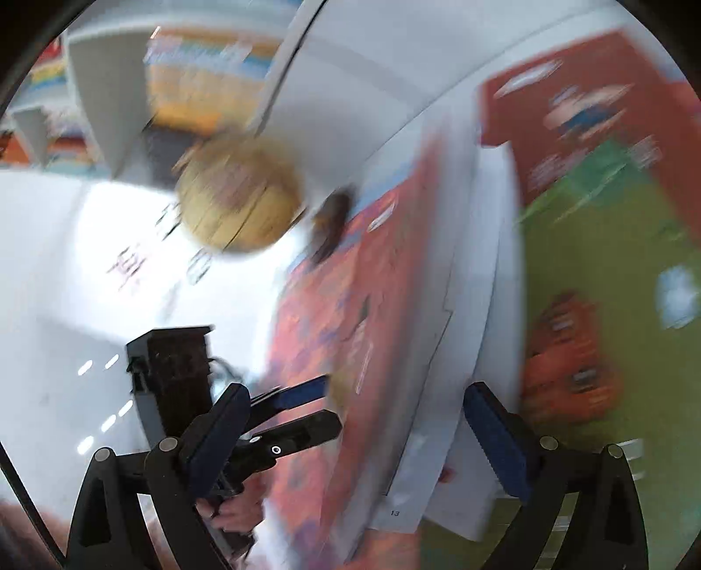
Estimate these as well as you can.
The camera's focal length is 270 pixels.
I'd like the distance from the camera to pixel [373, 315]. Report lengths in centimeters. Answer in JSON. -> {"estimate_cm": 21.5}
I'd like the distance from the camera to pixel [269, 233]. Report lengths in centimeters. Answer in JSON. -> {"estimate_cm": 29.7}
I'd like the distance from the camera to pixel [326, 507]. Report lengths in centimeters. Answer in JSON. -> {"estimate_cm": 19.6}
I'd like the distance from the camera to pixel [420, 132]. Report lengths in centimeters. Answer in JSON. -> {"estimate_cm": 22.7}
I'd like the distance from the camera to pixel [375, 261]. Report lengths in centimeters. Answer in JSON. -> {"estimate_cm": 23.7}
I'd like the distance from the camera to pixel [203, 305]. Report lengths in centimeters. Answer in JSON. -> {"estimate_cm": 152.3}
